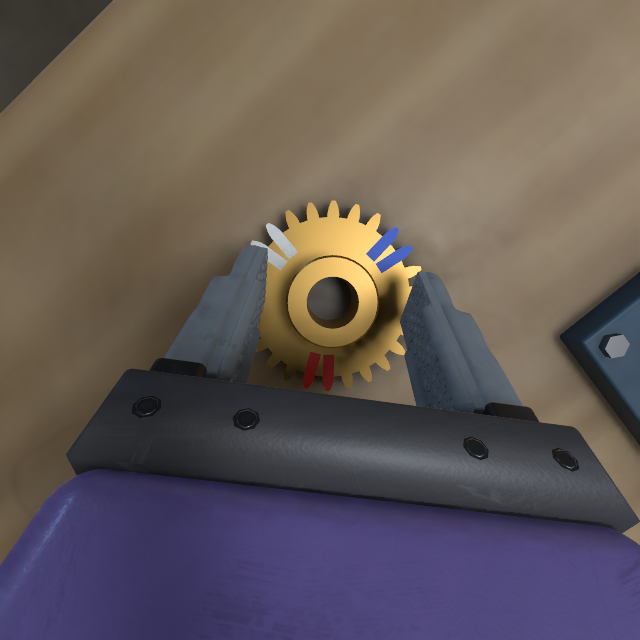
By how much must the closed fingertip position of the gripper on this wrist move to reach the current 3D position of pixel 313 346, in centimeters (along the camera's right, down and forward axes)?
(-1.2, 2.9, 2.3)

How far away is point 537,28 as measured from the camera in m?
0.167

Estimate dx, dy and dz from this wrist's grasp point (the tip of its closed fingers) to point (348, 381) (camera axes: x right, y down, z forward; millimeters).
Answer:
(7, 48, 27)

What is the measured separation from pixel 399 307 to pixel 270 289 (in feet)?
0.221

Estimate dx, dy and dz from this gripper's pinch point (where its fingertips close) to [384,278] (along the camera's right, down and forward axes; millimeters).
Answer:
(25, -6, 19)

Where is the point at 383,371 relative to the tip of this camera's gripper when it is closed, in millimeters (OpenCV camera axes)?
(28, 45, 39)

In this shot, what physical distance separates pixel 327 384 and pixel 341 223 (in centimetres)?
8.4

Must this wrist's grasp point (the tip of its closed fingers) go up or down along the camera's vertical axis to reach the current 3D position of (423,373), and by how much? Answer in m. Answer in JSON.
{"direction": "down", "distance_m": 0.035}

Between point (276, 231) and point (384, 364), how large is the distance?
89 mm

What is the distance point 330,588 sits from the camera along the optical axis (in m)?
0.042

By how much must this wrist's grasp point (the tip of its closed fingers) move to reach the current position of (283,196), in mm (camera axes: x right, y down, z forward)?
(-27, -49, 23)

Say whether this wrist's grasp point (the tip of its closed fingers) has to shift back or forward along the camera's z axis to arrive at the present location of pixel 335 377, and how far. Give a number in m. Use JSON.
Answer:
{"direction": "forward", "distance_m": 0.039}

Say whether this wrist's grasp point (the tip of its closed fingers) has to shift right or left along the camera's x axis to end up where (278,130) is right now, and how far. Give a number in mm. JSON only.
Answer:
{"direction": "left", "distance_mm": 29}

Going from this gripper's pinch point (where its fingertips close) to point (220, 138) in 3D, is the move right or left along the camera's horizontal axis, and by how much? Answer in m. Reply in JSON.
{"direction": "left", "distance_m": 0.059}

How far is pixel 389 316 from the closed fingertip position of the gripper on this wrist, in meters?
0.038

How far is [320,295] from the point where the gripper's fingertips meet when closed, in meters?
0.032

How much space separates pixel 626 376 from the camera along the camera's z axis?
178mm

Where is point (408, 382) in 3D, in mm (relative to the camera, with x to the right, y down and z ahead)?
(51, 36, 193)

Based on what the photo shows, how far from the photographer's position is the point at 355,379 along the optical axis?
192 millimetres

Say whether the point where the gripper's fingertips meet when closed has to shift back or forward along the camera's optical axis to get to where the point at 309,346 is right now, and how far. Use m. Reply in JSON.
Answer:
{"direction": "forward", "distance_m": 0.023}
